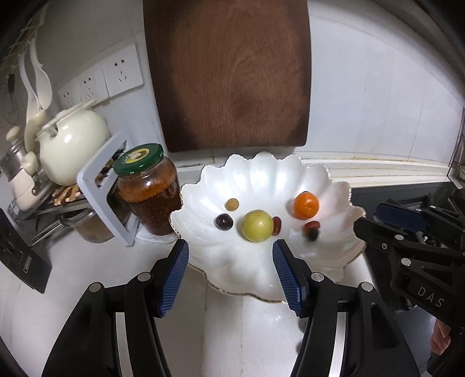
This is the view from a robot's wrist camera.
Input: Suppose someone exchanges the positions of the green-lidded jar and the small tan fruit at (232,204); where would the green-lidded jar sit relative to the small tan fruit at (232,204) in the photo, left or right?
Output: right
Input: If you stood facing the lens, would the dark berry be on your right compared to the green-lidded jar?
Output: no
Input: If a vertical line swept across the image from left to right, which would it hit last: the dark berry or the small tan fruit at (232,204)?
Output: the dark berry
